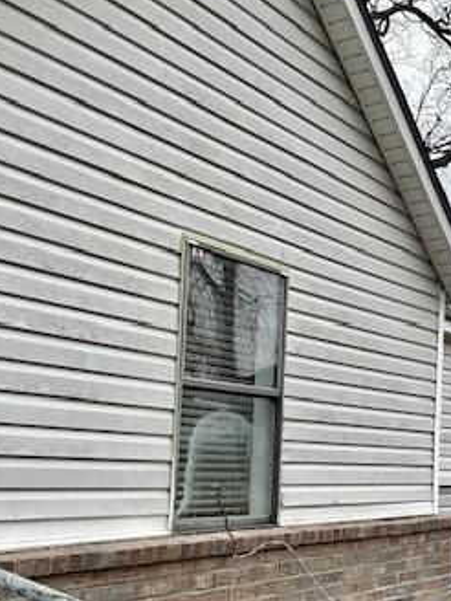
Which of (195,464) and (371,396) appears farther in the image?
(371,396)

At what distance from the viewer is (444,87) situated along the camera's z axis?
18946mm

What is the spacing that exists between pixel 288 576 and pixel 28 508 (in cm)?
228

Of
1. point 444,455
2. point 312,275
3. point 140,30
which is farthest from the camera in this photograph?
point 444,455

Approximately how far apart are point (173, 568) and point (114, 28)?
128 inches

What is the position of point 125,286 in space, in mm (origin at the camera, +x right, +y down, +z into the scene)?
(-590, -73, 4955)

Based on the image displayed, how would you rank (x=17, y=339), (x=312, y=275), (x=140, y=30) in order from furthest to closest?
(x=312, y=275), (x=140, y=30), (x=17, y=339)

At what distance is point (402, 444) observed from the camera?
741cm

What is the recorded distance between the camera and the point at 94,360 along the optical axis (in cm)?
475

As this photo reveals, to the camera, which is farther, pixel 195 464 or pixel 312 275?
pixel 312 275

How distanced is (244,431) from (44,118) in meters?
2.47

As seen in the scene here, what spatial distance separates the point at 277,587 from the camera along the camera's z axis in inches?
224

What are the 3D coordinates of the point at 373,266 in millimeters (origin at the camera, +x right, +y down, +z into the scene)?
(1288, -291, 7117)

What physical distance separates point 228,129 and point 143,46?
83 cm

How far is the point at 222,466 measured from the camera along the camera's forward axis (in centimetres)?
555

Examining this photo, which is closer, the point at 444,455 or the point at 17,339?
the point at 17,339

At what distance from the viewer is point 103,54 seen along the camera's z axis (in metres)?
4.99

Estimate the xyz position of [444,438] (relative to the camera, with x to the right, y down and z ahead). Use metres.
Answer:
(2.67, 1.68, 9.68)

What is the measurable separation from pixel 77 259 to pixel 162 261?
64 centimetres

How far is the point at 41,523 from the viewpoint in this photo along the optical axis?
4392mm

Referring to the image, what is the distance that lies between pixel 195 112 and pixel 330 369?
7.50ft

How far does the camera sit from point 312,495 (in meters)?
6.27

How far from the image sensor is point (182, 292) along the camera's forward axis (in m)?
5.30
